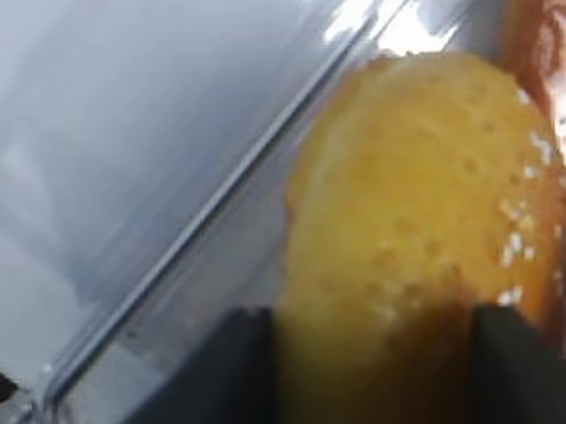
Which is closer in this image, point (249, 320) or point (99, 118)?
point (249, 320)

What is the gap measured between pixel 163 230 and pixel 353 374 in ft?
0.27

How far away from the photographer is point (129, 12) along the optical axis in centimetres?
17.9

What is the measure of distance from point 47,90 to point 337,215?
0.08 meters

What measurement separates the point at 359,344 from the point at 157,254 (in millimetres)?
83

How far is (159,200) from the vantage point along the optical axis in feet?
0.61

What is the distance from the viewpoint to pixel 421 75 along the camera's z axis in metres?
0.13

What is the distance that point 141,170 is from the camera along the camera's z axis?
0.604 feet

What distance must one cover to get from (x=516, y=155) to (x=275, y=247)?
74 millimetres

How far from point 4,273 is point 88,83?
0.131 ft

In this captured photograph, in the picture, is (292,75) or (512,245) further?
(292,75)

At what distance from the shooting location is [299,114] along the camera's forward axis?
0.620 feet

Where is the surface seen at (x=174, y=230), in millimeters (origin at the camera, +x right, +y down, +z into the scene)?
(-22, 4, 188)

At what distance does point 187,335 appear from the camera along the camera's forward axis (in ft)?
0.63

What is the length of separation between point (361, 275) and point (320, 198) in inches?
0.50

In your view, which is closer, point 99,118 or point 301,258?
point 301,258

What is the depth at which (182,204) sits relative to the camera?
7.36 inches

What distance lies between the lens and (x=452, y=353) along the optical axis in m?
0.12

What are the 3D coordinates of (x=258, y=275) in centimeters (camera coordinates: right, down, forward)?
(-0.5, 1.3, 19.3)

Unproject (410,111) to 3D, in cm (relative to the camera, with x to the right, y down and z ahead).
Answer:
(1.7, -1.4, 12.5)

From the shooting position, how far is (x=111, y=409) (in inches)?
7.52
